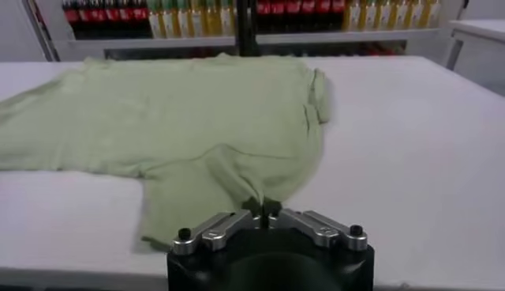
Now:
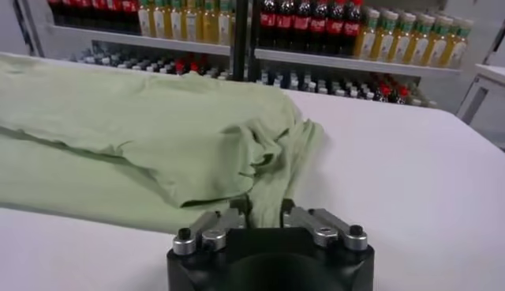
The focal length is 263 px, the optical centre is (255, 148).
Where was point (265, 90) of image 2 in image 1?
[280, 59]
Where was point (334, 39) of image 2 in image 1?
[324, 16]
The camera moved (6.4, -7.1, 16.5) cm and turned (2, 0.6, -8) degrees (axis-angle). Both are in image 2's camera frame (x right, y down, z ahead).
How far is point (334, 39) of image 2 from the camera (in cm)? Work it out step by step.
Same point in image 1: (324, 16)
Lens distortion: small
Without the rotation = (324, 16) rotated by (-2, -0.6, 8) degrees = (337, 38)
Shift in x = 337 - 334 = 3 px, too small to triangulate
Depth ≈ 111.9 cm
